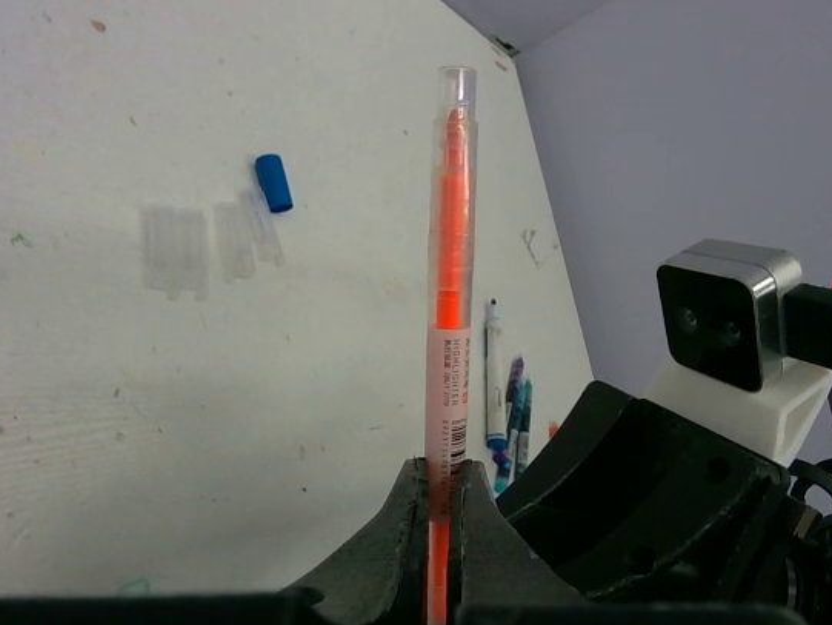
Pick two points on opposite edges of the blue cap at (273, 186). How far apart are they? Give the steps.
Physical size ≈ 3.4 cm
Opposite edges: (266, 154), (280, 211)
Apparent size = √((280 - 266)² + (211 - 154)²) = 59 px
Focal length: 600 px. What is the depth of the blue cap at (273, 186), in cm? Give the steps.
Distance = focal length × physical size / apparent size = 600 × 3.4 / 59 = 34.6 cm
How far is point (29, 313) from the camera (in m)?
0.23
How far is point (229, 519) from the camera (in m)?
0.28
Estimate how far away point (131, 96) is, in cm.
29.3
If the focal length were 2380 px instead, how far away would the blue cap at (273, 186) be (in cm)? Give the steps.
Distance = focal length × physical size / apparent size = 2380 × 3.4 / 59 = 137.2 cm
